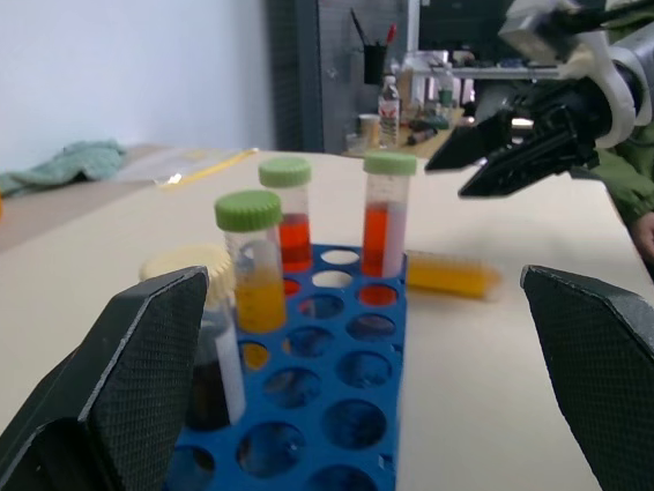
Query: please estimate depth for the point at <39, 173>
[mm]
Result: approx. 647 mm
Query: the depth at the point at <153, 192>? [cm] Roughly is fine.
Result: approx. 64 cm
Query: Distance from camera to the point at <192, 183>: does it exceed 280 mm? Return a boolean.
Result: true
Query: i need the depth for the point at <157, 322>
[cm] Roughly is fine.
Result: approx. 8 cm
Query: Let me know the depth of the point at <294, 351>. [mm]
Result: approx. 245 mm
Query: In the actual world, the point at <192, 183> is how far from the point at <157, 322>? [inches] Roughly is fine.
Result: approx. 25 in
